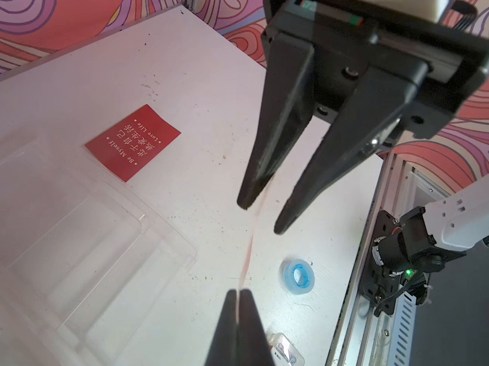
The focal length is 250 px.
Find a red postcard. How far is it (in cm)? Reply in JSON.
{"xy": [126, 147], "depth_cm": 46.4}
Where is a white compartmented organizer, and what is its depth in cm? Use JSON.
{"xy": [27, 262], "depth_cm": 33.5}
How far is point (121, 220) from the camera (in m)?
0.398
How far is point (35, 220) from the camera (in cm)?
36.1
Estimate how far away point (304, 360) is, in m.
0.363
